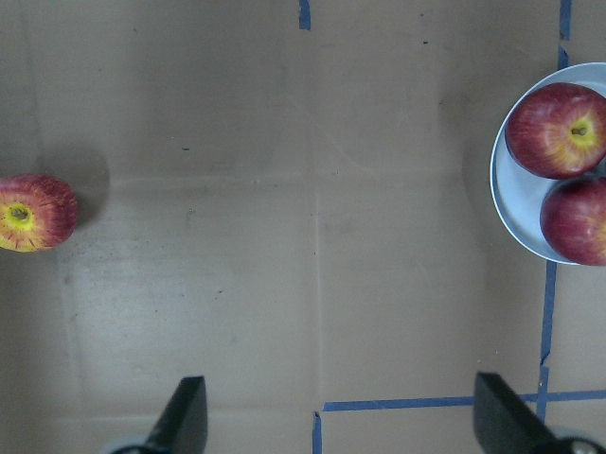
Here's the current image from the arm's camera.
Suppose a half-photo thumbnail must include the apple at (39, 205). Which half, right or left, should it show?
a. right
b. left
b
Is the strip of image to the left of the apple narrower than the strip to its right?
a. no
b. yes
b
